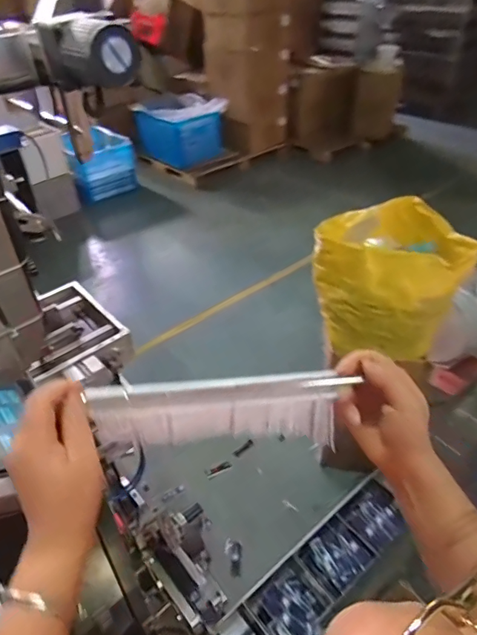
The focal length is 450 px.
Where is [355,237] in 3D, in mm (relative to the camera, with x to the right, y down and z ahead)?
(357, -248, 1388)

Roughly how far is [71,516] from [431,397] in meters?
1.728

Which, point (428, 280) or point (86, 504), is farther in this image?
point (428, 280)

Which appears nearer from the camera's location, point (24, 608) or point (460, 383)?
point (24, 608)

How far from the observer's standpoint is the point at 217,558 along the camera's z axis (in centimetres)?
139.2

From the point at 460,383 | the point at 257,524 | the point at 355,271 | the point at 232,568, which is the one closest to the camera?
the point at 355,271

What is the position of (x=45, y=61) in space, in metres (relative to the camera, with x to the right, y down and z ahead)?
(-0.248, -0.330, 0.548)

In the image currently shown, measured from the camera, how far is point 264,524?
63.59 inches

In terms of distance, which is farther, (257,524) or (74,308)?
(257,524)

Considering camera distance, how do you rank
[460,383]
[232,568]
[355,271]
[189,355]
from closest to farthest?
[355,271] < [232,568] < [460,383] < [189,355]

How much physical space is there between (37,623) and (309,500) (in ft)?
4.658

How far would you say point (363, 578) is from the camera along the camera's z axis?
3.472 feet

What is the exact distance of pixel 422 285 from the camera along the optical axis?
1154 mm

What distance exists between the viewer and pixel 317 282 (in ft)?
4.408

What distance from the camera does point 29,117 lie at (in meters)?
0.855

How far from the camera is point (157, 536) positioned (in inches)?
40.23

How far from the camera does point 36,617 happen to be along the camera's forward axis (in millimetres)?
290

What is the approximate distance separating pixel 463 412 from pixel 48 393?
142.3 cm

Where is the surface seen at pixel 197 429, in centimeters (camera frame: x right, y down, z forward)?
(-3.9, 10.4, 42.1)

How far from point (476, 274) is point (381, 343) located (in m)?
1.205

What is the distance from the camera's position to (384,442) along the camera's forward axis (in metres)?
0.416

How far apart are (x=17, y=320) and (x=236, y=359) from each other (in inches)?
74.22

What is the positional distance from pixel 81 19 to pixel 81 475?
491 millimetres
